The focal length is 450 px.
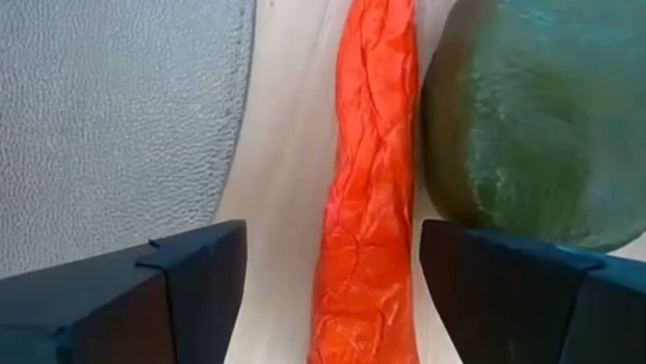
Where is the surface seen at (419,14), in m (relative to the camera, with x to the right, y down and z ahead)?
(0.029, -0.050, 0.135)

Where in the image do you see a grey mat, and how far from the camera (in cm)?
(54, 98), 12.2 cm

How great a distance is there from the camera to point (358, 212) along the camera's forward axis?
111 mm

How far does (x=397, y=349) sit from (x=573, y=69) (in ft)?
0.243

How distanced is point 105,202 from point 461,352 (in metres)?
0.100

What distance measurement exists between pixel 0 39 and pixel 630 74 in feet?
0.522

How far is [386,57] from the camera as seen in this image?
112 mm

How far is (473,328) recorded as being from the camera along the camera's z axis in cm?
8.8

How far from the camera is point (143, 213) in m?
0.127

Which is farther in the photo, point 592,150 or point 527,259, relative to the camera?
point 592,150

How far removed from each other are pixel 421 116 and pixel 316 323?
0.059 m

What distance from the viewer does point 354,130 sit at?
114 mm

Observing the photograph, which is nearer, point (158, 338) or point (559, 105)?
point (158, 338)

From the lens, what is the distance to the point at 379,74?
11.3 centimetres

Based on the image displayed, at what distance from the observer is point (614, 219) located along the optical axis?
102 mm

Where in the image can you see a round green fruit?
[558,83]

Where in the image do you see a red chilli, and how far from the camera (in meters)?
[378, 152], 0.112 meters

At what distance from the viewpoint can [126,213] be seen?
0.415 ft

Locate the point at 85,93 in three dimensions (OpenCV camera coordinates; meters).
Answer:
(-0.068, -0.025, 0.123)

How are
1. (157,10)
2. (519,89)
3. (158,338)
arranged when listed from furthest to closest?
1. (157,10)
2. (519,89)
3. (158,338)
